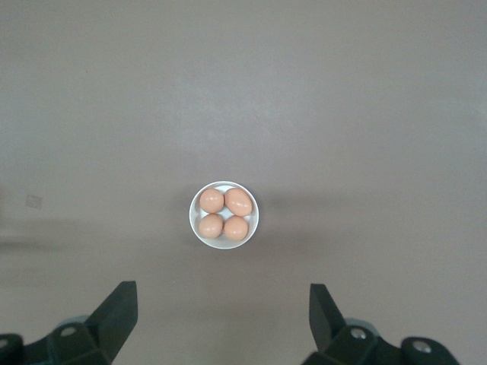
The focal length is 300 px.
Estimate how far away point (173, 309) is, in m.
0.578
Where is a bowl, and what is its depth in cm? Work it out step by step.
Pixel: (221, 242)
Edge pixels: (189, 215), (258, 215)
Apparent span = 258 - 189 = 69 px
Real span ≈ 12.0 cm
Distance from the camera = focal length · real span / apparent span = 300 · 12.0 / 69 = 52.2 cm
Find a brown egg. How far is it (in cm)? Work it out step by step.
Pixel: (237, 201)
Edge pixels: (227, 191), (249, 213)
Apparent span = √((249 - 227)² + (213 - 191)²) = 31 px
Real span ≈ 5.6 cm
Distance from the camera = focal length · real span / apparent span = 300 · 5.6 / 31 = 54.2 cm
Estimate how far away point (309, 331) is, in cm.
58.3
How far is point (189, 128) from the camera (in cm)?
53.5
